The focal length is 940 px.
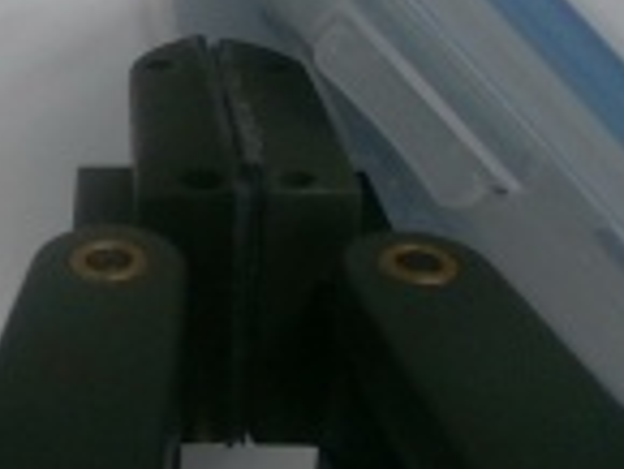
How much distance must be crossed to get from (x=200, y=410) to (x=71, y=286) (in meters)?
0.022

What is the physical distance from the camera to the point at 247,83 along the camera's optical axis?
0.337ft

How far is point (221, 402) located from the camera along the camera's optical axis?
9.0cm

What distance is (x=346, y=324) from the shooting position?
79 millimetres

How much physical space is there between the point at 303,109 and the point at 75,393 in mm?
46

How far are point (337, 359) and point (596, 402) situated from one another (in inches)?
0.84

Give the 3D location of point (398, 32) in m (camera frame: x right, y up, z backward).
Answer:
(0.008, 0.020, -0.091)

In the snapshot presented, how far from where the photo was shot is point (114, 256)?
0.262ft

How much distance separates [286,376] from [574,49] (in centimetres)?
3.9

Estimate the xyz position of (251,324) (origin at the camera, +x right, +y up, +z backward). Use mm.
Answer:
(-6, -8, -88)

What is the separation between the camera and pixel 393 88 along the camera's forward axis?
95mm

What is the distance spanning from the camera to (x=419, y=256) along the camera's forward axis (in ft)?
0.271

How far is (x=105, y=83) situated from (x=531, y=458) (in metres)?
0.083

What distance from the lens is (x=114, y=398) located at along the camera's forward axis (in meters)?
0.063

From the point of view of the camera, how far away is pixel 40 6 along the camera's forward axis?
124 millimetres

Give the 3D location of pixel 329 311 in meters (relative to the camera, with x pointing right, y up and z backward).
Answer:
(0.001, -0.007, -0.085)

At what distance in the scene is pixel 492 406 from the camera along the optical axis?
2.58 inches

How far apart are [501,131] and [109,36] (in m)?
0.060

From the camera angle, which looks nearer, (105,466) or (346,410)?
(105,466)
